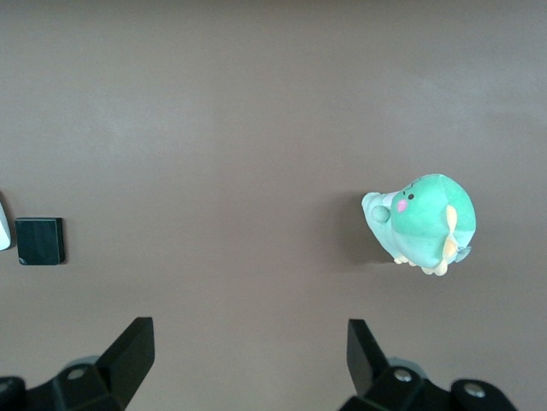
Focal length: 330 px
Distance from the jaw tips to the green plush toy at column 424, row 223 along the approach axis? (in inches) About 9.8 inches.
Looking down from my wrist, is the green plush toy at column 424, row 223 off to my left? No.
